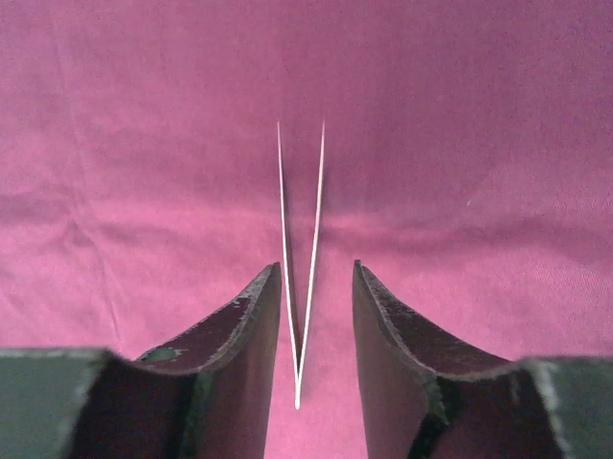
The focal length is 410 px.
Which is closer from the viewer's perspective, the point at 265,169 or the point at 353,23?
the point at 353,23

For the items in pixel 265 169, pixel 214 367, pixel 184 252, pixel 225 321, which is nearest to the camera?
pixel 214 367

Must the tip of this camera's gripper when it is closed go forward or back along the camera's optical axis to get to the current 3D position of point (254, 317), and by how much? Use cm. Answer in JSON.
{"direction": "back", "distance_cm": 5.4}

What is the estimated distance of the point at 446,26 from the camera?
5.54 inches

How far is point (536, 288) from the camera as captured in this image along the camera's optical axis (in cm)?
15.9

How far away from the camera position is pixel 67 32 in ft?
0.575

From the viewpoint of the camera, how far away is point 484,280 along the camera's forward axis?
0.163 meters

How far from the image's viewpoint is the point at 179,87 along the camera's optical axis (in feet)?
0.560

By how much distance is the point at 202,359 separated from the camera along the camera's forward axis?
7.1 centimetres

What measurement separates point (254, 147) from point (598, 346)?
160 mm

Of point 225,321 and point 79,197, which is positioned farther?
point 79,197

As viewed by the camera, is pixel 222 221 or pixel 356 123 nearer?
pixel 356 123

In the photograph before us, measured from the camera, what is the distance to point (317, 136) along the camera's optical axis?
0.533 feet

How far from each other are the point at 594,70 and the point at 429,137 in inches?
2.24

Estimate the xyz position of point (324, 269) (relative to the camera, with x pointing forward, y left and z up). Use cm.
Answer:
(17.8, -0.8, -1.7)

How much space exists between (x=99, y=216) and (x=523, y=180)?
18.6 centimetres

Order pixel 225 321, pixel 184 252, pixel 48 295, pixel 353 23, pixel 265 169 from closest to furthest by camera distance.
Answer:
1. pixel 225 321
2. pixel 353 23
3. pixel 265 169
4. pixel 184 252
5. pixel 48 295

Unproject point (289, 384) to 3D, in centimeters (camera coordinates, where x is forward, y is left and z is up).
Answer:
(20.1, 0.8, -7.6)

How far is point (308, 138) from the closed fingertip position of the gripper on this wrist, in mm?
55

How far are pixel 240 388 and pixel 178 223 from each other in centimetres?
13.2

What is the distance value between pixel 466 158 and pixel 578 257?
0.187 feet

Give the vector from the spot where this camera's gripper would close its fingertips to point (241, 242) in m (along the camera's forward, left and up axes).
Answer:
(0.035, 0.032, 0.011)

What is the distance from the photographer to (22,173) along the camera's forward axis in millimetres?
202

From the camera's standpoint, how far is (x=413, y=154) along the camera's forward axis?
0.156 m

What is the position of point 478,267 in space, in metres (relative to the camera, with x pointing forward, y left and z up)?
(0.162, -0.069, -0.015)

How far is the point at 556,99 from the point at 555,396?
140 mm

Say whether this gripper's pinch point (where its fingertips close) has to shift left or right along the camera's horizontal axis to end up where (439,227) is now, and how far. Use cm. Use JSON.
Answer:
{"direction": "right", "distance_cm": 4.9}
